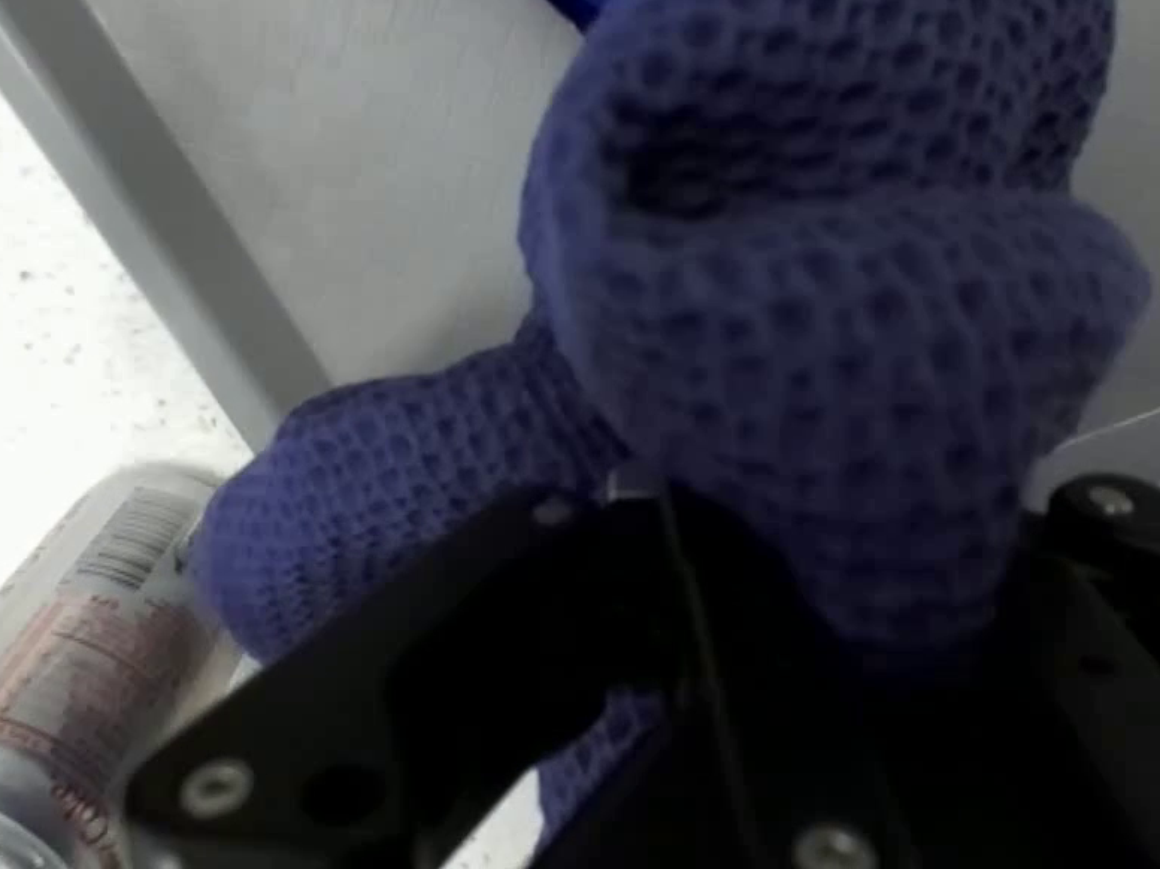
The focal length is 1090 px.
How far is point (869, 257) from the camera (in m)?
0.10
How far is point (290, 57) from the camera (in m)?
0.23
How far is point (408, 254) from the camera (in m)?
0.25
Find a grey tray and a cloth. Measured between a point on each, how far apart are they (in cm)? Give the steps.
Grey tray: at (314, 106), depth ≈ 23.8 cm
Cloth: at (835, 227), depth ≈ 10.3 cm
Difference in the image plane ≈ 8.9 cm
Depth difference = 23.8 - 10.3 = 13.5 cm
Distance = √(difference in the image plane² + depth difference²) = √(8.9² + 13.5²) = 16.2 cm
